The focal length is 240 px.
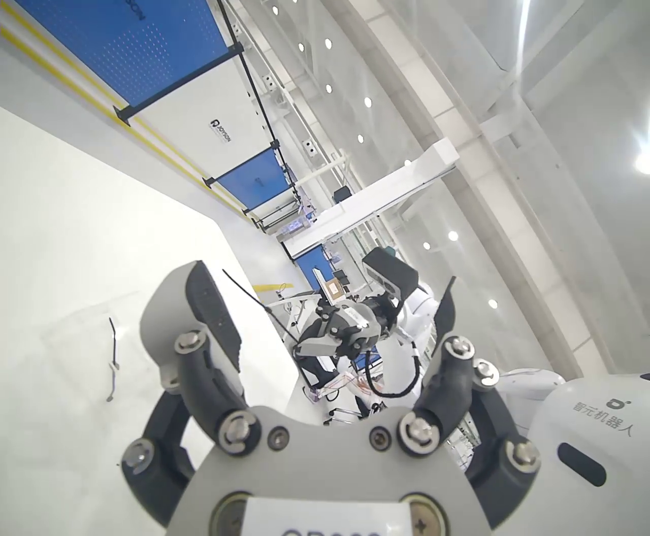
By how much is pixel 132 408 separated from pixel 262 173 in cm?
388.6

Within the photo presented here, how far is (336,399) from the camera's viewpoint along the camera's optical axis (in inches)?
122.30

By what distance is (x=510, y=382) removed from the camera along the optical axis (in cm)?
45.6

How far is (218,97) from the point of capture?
2.263m

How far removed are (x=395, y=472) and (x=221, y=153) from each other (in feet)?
11.413

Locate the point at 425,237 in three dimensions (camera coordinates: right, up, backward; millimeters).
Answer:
(2232, 706, -5703)

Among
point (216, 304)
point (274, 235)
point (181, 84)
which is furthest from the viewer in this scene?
point (274, 235)

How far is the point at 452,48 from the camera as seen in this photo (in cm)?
348.4

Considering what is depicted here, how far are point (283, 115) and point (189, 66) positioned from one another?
149.56 inches

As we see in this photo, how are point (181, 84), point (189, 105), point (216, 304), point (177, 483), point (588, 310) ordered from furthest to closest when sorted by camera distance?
point (588, 310) → point (189, 105) → point (181, 84) → point (216, 304) → point (177, 483)

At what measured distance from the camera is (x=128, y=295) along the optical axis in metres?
0.319

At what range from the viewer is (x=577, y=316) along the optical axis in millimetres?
3615

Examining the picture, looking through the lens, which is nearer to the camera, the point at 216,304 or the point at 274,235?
the point at 216,304

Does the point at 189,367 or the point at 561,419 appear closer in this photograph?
the point at 189,367

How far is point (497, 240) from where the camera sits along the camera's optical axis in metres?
4.114

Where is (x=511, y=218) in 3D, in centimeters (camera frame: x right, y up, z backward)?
(282.9, 78.1, -371.3)

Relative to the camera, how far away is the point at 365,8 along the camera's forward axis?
396.8 centimetres

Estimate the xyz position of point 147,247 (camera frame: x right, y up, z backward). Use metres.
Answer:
(-0.320, 0.036, -0.412)

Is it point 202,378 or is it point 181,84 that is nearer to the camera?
point 202,378

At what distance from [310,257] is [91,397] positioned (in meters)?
5.403

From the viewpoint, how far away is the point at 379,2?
399.4cm

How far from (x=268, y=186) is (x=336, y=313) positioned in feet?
13.652

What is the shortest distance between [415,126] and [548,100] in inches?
86.17
